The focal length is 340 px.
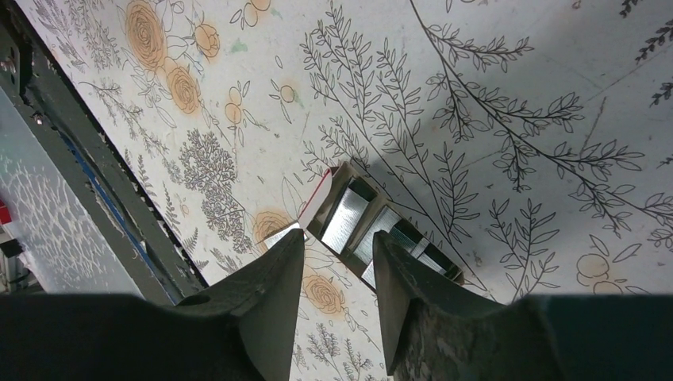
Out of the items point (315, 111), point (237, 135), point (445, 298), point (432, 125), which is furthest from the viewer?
point (237, 135)

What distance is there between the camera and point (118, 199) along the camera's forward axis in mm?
315

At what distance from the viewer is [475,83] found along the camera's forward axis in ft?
0.382

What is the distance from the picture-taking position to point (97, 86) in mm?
259

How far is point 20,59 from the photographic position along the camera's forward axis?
0.967 feet

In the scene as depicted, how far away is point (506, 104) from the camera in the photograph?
113 millimetres

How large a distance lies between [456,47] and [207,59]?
13.1cm

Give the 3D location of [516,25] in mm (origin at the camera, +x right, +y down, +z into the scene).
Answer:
(54, -52, 104)

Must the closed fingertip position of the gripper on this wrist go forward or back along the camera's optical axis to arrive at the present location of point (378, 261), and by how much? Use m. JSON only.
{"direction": "back", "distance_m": 0.021}

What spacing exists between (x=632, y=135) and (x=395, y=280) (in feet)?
0.267

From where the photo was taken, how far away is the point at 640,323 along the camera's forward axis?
0.104 ft

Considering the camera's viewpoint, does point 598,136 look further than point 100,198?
No

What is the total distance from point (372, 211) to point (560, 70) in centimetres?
8.4

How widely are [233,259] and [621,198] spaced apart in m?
0.216

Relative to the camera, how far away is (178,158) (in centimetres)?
23.3

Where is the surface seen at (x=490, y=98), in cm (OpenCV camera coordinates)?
(5.1, -3.3, 11.6)

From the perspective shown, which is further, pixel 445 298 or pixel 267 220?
pixel 267 220

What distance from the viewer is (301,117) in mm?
162

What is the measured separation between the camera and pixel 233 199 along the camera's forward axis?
0.706 ft

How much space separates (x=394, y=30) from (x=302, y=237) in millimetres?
85

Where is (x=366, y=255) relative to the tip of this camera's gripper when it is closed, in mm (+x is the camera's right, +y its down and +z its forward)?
(13, 10, 10)

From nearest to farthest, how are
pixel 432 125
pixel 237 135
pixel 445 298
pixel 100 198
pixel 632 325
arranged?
pixel 632 325, pixel 445 298, pixel 432 125, pixel 237 135, pixel 100 198

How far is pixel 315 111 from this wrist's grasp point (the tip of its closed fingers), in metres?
0.058

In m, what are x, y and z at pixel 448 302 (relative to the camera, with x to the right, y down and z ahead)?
(0.022, 0.022, 0.071)

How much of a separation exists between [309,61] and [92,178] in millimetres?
282

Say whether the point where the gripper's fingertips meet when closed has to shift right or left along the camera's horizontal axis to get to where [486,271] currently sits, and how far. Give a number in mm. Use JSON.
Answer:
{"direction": "right", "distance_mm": 60}

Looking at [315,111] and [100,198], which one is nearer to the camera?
[315,111]
